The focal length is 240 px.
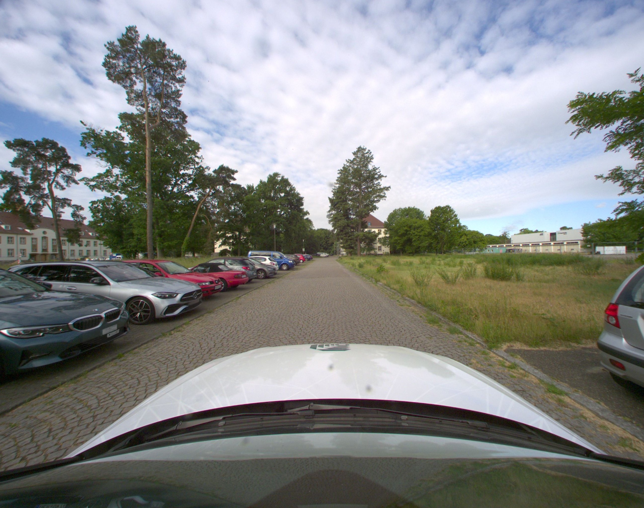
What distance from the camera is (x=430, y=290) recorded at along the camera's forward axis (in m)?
8.50

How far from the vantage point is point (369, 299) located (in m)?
7.97

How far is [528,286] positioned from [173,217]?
169ft

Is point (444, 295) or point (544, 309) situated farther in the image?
point (444, 295)

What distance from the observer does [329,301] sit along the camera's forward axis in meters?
7.70

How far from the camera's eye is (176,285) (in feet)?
20.3

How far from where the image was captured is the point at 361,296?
8538 millimetres

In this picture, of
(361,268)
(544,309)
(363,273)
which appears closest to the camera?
(544,309)

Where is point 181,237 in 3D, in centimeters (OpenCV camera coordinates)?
(-2791, -296, 4656)

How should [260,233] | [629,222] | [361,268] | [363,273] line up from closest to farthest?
1. [629,222]
2. [363,273]
3. [361,268]
4. [260,233]

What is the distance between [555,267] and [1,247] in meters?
125

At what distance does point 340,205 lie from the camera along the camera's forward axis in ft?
208

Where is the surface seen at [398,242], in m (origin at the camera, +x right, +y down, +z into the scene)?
(21.35, -2.85, 71.05)

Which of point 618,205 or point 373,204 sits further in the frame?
point 373,204

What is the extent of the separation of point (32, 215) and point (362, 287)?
58.7 metres

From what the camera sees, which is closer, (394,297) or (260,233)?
(394,297)

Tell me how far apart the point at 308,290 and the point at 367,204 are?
184ft

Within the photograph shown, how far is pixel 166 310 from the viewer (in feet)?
18.7

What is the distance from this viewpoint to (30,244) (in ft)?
258

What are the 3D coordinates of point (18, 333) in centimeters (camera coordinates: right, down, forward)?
(-385, 100, 301)

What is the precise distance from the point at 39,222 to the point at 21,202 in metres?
3.51

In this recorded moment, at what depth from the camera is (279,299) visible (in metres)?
8.28

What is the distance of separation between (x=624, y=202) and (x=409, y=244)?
6552 cm
